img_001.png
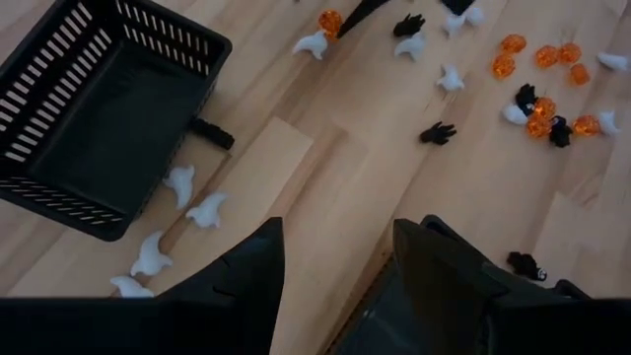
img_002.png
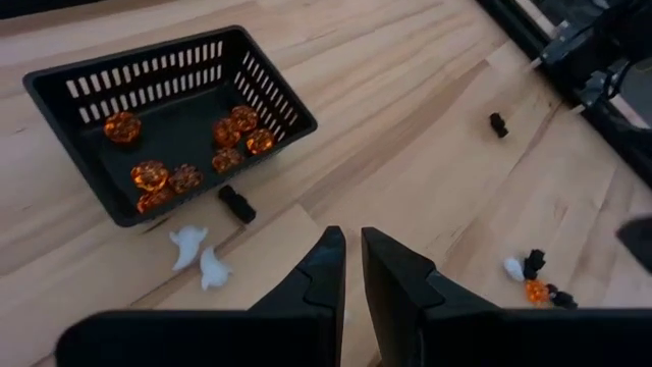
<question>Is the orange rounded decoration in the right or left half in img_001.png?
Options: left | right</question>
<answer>right</answer>
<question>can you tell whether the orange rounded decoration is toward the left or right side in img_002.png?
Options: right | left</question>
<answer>left</answer>
